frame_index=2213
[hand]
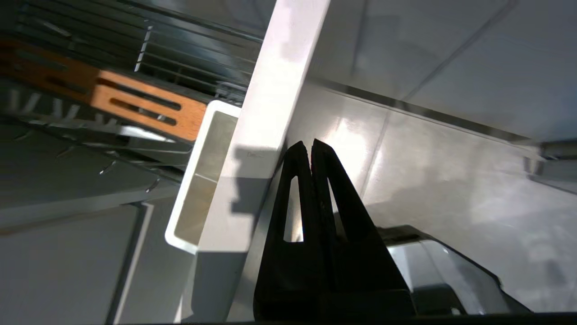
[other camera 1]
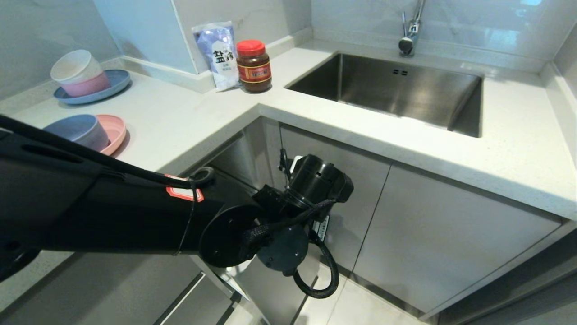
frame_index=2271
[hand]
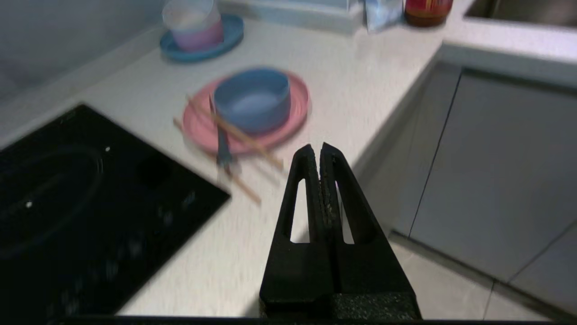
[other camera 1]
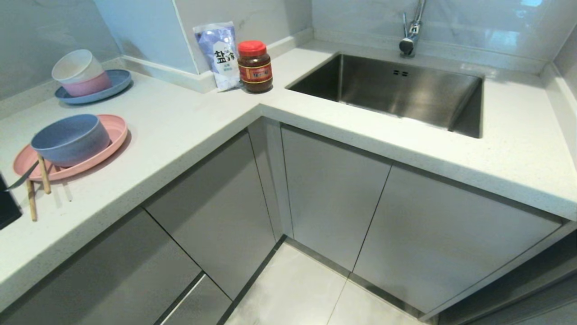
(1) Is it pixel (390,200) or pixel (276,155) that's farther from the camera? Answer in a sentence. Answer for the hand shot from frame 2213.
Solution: Given pixel (390,200) and pixel (276,155), the farther one from the lens is pixel (390,200).
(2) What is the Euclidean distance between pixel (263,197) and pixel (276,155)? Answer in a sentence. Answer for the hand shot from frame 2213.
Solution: Measured point to point, pixel (263,197) and pixel (276,155) are 0.6 inches apart.
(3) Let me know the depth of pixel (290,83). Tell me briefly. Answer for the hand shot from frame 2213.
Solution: From the lens, pixel (290,83) is about 4.3 inches away.
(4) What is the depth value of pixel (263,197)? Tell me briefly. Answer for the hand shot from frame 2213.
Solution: Pixel (263,197) lies at roughly 4.3 inches from the camera.
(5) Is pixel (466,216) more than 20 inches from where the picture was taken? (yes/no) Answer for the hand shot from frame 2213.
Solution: Yes.
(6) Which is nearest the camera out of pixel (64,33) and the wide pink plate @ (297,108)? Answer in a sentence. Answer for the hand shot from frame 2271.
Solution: Of pixel (64,33) and the wide pink plate @ (297,108), the lower depth value goes to the wide pink plate @ (297,108).
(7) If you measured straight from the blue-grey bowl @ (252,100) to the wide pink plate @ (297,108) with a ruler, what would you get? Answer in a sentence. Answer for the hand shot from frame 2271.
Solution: The blue-grey bowl @ (252,100) and the wide pink plate @ (297,108) are 3.1 inches apart.
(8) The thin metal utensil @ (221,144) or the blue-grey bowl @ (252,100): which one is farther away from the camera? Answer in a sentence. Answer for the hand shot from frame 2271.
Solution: Between the thin metal utensil @ (221,144) and the blue-grey bowl @ (252,100), the more distant from the lens is the blue-grey bowl.
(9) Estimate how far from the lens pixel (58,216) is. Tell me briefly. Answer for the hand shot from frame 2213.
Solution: The photo places pixel (58,216) at a depth of 12.7 inches.
